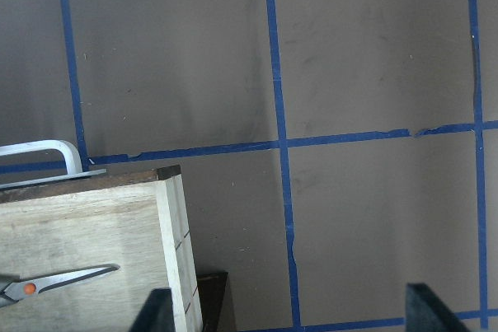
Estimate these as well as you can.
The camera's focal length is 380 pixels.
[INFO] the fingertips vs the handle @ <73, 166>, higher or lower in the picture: Lower
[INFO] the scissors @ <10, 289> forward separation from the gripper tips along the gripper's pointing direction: 176 millimeters
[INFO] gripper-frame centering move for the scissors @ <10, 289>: Left by 239 millimeters; down by 84 millimeters
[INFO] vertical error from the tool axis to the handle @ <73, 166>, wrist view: Up by 32 millimeters
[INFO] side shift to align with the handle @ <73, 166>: Left by 165 millimeters
